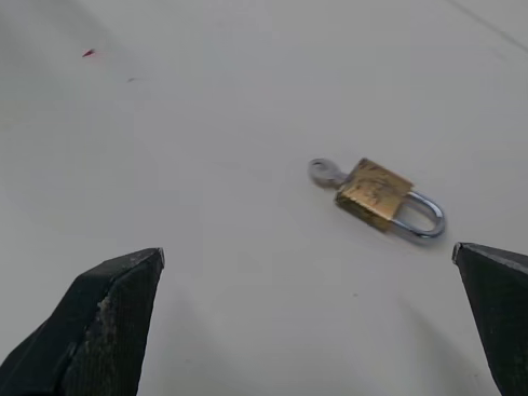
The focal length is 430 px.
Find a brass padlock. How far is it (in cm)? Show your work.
Position in the image: (371, 193)
Endpoints: (311, 160), (443, 231)
Span in the image = √((443 - 311)² + (231 - 160)²) = 150 px
Real span ≈ 6.2 cm
Distance = focal length · real span / span in the image = 430 · 6.2 / 150 = 17.8 cm
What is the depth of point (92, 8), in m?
0.23
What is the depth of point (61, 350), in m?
0.06
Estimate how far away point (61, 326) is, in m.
0.06
